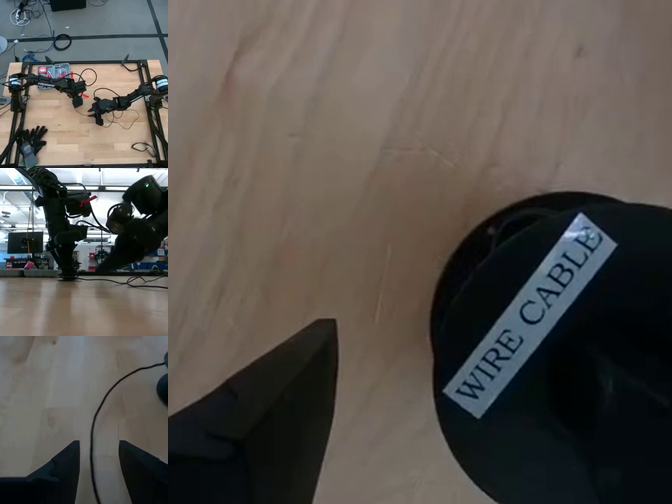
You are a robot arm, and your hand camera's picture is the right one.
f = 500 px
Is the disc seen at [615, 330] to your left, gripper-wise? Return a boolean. false
